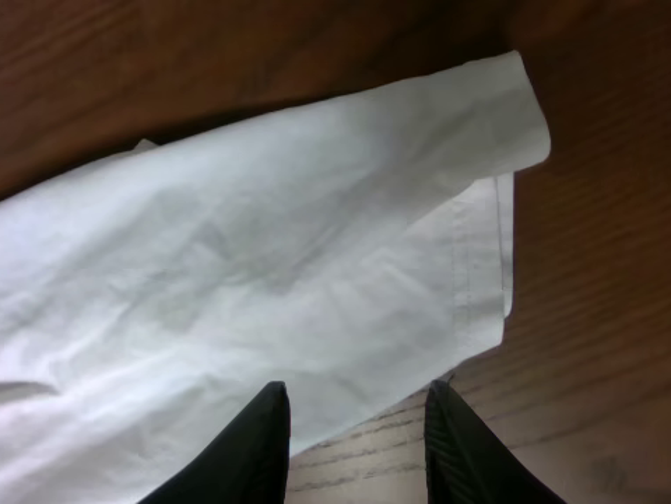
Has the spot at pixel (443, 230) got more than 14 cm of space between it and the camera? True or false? true
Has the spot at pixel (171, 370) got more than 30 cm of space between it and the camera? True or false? false
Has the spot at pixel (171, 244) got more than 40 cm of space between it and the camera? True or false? false
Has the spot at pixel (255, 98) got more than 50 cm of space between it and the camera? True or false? false
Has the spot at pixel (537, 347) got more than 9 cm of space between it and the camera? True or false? true
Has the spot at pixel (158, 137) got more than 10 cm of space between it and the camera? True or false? true
